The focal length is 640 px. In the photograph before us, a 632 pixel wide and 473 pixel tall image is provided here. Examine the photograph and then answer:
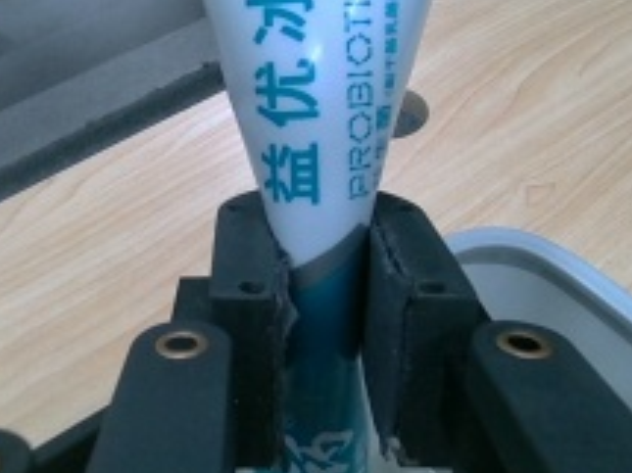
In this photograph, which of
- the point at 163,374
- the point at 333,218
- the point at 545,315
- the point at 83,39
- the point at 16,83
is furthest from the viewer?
the point at 83,39

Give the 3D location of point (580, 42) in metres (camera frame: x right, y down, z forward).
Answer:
(0.160, -0.119, 0.401)

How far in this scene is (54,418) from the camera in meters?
0.26

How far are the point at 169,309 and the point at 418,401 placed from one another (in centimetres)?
22.3

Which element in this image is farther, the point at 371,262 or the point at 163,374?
the point at 371,262

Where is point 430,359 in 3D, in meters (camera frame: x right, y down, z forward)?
(0.014, 0.015, 0.080)

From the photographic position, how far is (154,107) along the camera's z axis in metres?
1.40

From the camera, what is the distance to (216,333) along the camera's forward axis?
7.3cm

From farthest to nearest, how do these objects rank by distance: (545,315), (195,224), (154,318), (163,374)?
(195,224) > (154,318) > (545,315) > (163,374)

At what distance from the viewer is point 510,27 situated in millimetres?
417

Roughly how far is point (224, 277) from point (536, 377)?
37 millimetres

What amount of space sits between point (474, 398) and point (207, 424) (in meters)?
0.03

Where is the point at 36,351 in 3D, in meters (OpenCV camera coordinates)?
(-0.126, 0.052, 0.279)

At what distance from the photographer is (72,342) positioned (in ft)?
0.92

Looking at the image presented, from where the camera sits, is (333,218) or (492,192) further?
(492,192)

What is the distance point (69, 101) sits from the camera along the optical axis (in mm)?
1435

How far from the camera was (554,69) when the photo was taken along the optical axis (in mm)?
385

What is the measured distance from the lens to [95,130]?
4.479ft

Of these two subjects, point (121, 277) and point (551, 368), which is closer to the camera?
point (551, 368)

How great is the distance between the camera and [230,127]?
0.37 m

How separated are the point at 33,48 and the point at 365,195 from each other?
176.4 centimetres

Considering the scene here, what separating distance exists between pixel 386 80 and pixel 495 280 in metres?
0.10

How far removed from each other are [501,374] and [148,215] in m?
0.28
